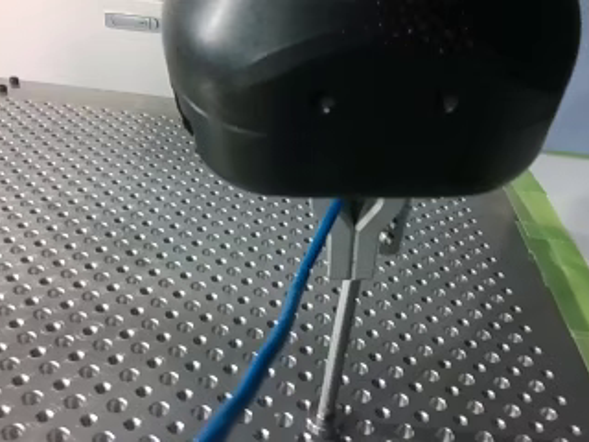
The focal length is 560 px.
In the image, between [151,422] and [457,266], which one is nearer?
[151,422]

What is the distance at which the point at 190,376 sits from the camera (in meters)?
0.289

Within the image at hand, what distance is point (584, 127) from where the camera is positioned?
0.723 meters

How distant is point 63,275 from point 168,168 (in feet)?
0.553

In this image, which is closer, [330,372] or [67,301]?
[330,372]

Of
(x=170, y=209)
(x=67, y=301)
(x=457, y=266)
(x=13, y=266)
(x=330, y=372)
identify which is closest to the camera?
(x=330, y=372)

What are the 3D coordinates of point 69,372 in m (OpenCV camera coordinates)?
(-0.113, 0.077, 0.284)

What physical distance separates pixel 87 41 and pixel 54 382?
93.9 cm

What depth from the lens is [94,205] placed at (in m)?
0.432

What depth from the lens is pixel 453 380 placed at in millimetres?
305

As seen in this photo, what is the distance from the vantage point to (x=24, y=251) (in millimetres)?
370

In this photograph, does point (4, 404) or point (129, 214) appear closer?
point (4, 404)

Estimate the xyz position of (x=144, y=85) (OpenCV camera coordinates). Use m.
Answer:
(-0.293, -0.264, 1.115)

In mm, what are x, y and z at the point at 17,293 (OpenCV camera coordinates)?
(-165, 43, 338)

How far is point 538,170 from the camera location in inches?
23.89

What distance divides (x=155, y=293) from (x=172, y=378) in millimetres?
69

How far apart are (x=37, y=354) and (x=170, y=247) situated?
118 millimetres

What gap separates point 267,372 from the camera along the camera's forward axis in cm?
29.9

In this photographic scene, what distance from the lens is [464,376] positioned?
0.312 metres

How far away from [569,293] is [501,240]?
0.073 meters

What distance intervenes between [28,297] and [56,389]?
0.079 m

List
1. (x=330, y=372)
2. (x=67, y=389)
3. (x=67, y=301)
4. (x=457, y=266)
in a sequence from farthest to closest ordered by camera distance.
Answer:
1. (x=457, y=266)
2. (x=67, y=301)
3. (x=67, y=389)
4. (x=330, y=372)

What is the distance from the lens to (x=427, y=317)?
0.354 metres
